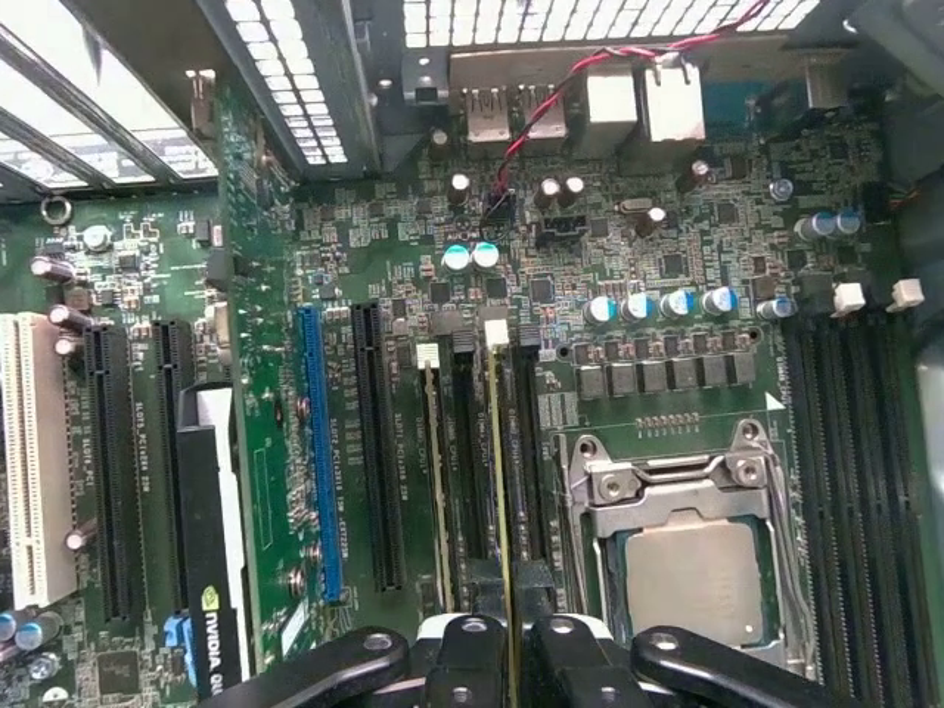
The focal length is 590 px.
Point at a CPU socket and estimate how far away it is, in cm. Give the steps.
Pixel: (695, 568)
Opposite edges: (574, 566), (794, 544)
Apparent span = √((794 - 574)² + (566 - 544)²) = 221 px
True span ≈ 7.5 cm
Depth = focal length × true span / apparent span = 590 × 7.5 / 221 = 20.0 cm
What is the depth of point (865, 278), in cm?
19.9
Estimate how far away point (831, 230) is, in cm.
19.4
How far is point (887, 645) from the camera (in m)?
0.19
